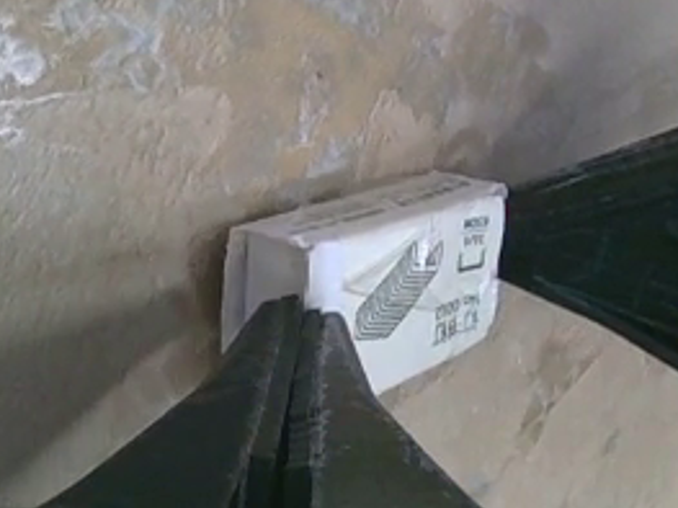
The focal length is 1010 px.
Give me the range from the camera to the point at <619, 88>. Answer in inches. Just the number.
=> 9.5
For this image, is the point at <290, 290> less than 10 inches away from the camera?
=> yep
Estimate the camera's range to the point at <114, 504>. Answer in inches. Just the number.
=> 3.1
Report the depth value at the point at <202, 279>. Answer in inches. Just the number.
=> 6.3
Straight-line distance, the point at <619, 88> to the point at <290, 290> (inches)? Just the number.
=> 5.0
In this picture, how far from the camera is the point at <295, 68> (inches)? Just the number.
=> 6.3
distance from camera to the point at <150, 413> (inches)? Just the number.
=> 6.3
